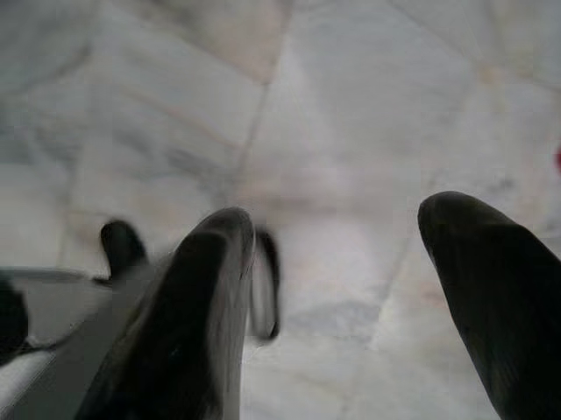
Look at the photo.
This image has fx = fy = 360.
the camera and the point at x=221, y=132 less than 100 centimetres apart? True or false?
true
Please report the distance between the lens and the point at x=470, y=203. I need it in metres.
approx. 0.088 metres
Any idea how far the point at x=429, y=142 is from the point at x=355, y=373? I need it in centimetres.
approx. 44.2 centimetres
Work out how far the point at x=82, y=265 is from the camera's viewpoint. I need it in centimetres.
approx. 65.7 centimetres
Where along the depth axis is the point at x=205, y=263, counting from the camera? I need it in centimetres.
approx. 6.5 centimetres
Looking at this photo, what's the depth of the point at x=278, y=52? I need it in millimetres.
approx. 610 millimetres
